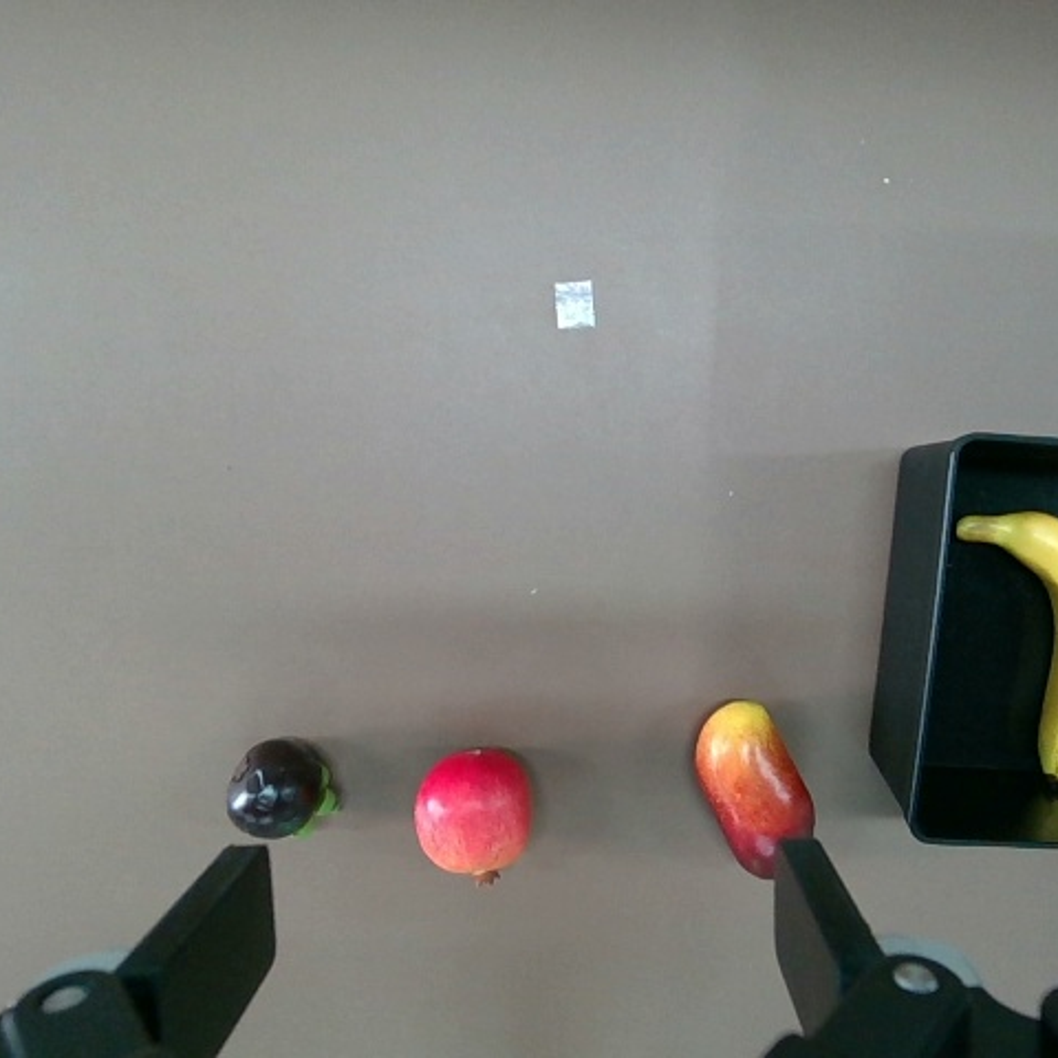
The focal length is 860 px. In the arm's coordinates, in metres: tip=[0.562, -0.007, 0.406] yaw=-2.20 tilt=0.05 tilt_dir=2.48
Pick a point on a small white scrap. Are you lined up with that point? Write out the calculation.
Small white scrap: pixel (571, 296)
Spot straight below the gripper: (568, 549)
Gap right in the picture ≈ 0.006 m
Gap up in the picture ≈ 0.164 m
Picture right, in the arm's axes = (cos(yaw), sin(yaw)) = (cos(-2.20), sin(-2.20)) = (-0.589, -0.808)
Picture up, in the arm's axes = (-sin(yaw), cos(yaw)) = (0.808, -0.589)
Move = gap right · picture right + gap up · picture up = 0.006 · (-0.589, -0.808) + 0.164 · (0.808, -0.589) = (0.129, -0.101) m
Goal = tip + move = (0.562, -0.007) + (0.129, -0.101) = (0.691, -0.108) m
Distance to move = √(0.129² + (-0.101)²) = 0.164 m
Lined up (within 0.02 m)? 0.164 ≥ 0.02, so no
